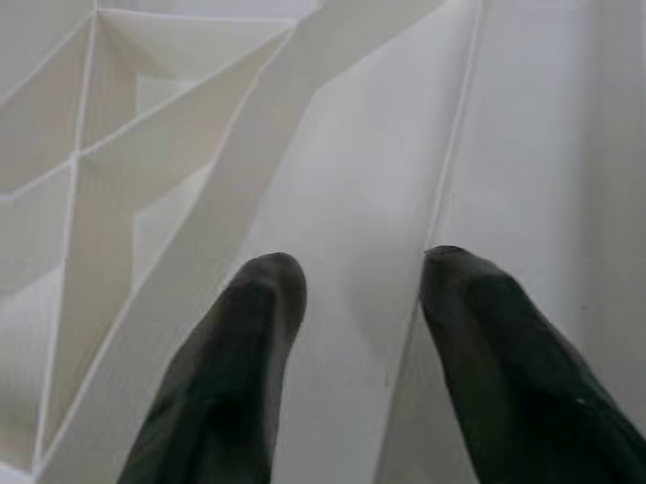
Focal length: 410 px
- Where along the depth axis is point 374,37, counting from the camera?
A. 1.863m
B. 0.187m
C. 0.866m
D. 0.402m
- B
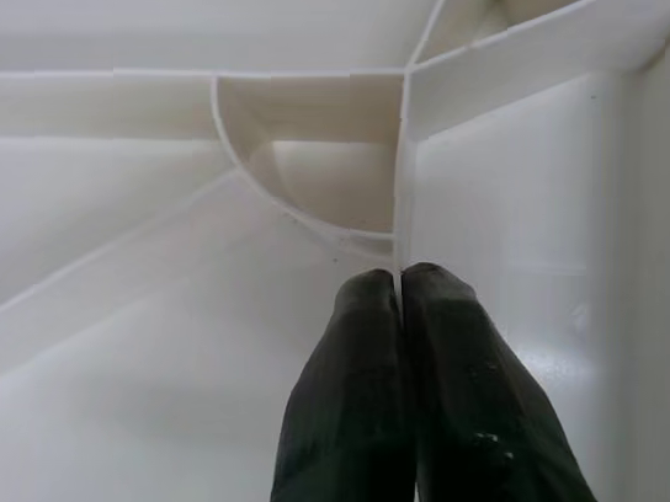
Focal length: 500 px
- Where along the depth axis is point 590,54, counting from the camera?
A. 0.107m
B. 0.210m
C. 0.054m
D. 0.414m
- A
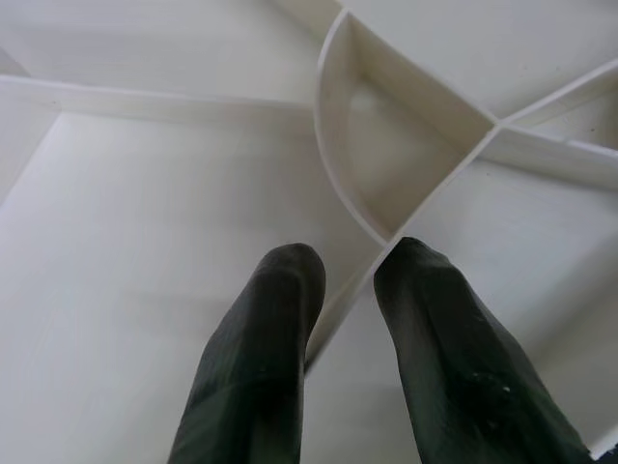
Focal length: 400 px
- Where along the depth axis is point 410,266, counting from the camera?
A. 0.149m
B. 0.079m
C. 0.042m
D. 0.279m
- B
